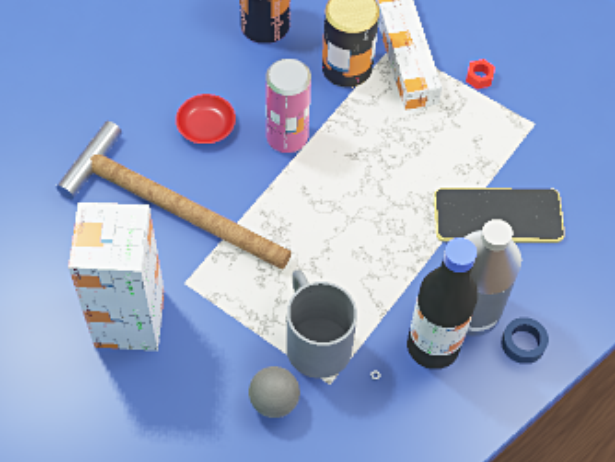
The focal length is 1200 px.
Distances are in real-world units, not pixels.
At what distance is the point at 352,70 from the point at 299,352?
39.9 centimetres

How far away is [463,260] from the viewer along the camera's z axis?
1.19m

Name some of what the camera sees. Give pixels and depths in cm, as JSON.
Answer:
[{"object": "box", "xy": [118, 275], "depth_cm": 121.4}, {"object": "can", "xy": [288, 105], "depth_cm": 142.3}, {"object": "hammer", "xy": [162, 197], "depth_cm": 145.6}, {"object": "bottle", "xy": [444, 308], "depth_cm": 125.5}]

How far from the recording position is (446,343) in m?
1.32

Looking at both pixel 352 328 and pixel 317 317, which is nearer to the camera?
pixel 352 328

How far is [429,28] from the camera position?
161.9 cm

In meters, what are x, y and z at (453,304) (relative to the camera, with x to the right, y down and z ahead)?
(0.149, 0.075, 1.250)

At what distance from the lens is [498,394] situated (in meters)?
1.37

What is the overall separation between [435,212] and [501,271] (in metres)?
0.21

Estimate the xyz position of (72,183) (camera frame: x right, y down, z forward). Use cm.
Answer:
(-28.9, -5.9, 146.2)

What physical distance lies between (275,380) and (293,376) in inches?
1.12

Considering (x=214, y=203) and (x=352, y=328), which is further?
(x=214, y=203)

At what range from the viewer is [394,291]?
143.0 cm

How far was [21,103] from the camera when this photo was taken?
154.8cm

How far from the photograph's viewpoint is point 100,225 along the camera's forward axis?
1.23 meters

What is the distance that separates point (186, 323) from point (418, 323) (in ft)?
0.90

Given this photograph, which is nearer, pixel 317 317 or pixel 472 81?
pixel 317 317

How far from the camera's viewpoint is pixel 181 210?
4.759 feet
